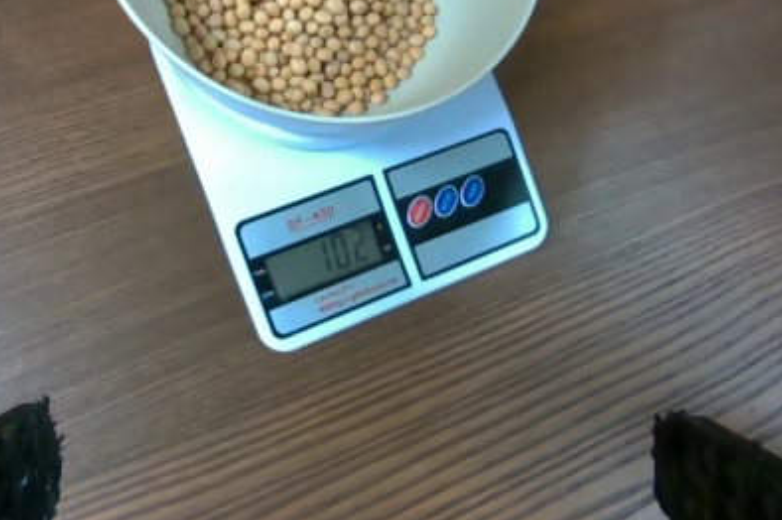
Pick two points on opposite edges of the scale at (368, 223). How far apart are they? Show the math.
Real span ≈ 14.9 cm
Edges: (211, 206), (501, 99)
Apparent span = √((501 − 211)² + (206 − 99)²) = 309 px
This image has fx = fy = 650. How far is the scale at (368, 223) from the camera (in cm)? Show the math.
Distance = focal length × real span ÷ apparent span = 650 × 14.9 ÷ 309 = 31.3 cm
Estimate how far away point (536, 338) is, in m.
0.33
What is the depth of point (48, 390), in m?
0.28
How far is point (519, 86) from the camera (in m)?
0.35
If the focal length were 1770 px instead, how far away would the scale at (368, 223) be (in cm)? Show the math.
Distance = focal length × real span ÷ apparent span = 1770 × 14.9 ÷ 309 = 85.3 cm
